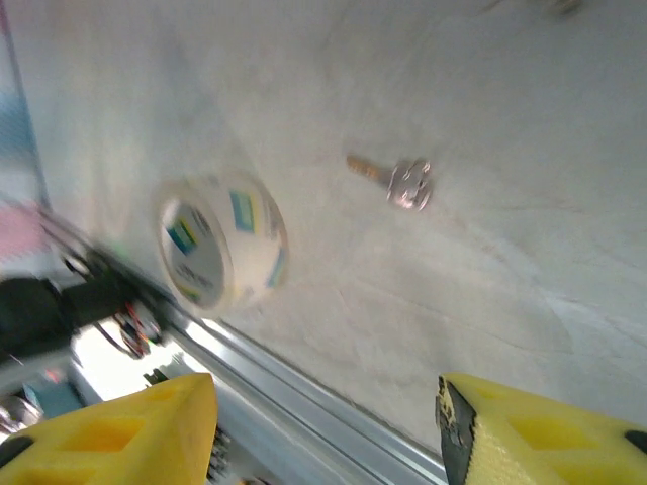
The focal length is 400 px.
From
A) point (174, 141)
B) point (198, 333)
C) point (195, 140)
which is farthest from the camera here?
point (198, 333)

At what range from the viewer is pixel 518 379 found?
0.625 feet

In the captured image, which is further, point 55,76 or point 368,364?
point 55,76

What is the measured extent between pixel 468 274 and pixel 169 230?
0.707 ft

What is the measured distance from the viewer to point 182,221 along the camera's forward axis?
304 mm

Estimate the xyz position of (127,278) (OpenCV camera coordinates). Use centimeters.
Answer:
(-23.1, 4.2, 47.8)

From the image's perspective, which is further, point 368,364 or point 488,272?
point 368,364

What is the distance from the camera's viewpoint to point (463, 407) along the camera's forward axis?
0.076 meters

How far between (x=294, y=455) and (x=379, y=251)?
21.7 centimetres

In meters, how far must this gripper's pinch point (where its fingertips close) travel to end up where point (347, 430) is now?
0.217

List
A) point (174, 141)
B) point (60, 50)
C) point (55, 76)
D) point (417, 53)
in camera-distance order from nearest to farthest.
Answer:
point (417, 53) < point (174, 141) < point (60, 50) < point (55, 76)

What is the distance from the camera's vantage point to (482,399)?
0.075 metres

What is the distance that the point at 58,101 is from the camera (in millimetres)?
491

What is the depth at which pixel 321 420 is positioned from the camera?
302 millimetres

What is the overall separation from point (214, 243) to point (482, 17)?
0.598 feet

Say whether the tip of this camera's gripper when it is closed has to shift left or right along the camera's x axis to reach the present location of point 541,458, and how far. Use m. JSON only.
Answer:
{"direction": "right", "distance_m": 0.031}

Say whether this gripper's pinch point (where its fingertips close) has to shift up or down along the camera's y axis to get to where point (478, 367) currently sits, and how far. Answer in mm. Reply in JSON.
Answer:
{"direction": "down", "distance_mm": 28}

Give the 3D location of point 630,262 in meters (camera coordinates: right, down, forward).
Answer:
(0.118, 0.007, 0.149)

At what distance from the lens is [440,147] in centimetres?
18.6

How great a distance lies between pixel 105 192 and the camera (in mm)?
466

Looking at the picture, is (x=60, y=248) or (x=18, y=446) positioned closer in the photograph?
(x=18, y=446)

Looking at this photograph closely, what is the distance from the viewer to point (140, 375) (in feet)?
1.810

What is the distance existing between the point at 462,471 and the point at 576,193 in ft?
0.408

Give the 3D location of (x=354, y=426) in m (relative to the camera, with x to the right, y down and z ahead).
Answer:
(0.025, 0.129, 0.278)

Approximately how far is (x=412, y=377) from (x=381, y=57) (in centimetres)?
17.7

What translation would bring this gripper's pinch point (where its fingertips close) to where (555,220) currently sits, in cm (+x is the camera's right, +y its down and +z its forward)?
(9.6, -4.5, 7.0)

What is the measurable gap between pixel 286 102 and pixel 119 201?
29.1cm
